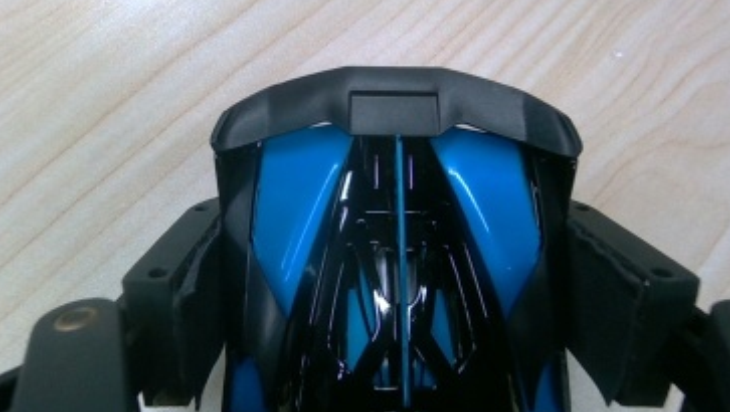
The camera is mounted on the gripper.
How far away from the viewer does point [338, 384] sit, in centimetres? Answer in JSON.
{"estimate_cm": 7.2}
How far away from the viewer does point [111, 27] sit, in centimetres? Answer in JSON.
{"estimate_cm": 11.9}
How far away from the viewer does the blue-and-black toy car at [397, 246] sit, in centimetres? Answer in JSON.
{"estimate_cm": 7.6}
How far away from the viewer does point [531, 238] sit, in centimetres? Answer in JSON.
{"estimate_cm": 7.6}
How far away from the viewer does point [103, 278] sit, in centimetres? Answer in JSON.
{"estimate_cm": 10.2}
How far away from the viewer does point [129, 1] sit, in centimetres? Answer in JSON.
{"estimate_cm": 12.2}
